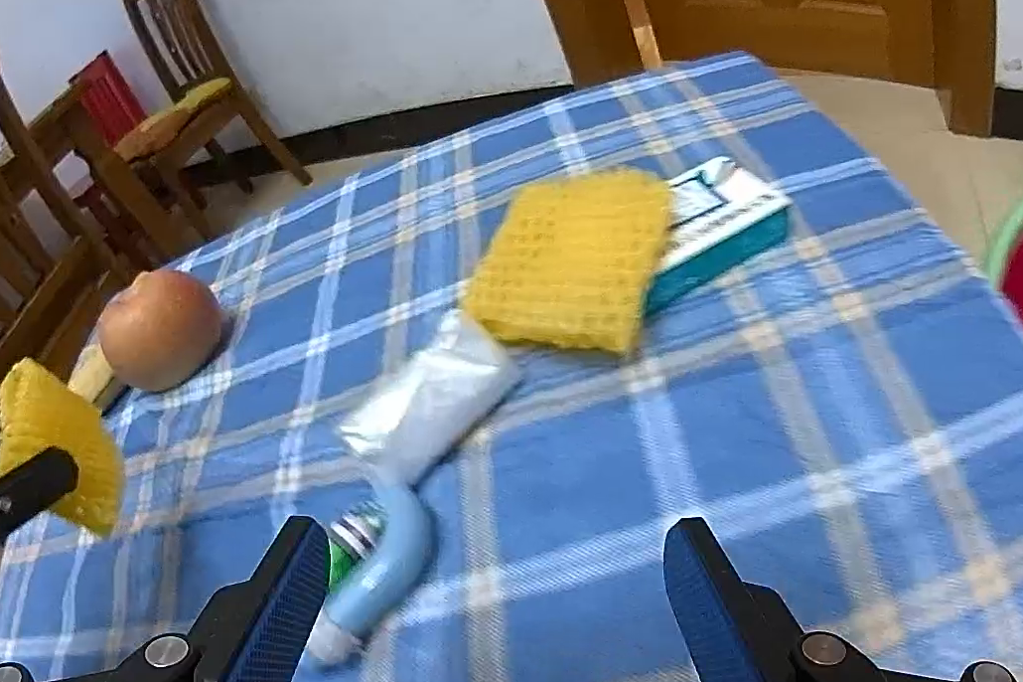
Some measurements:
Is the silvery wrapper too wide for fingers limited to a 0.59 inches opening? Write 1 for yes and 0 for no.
1
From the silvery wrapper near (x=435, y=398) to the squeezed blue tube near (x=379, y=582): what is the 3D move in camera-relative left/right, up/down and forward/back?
0.6 inches left, 2.3 inches down, 1.2 inches back
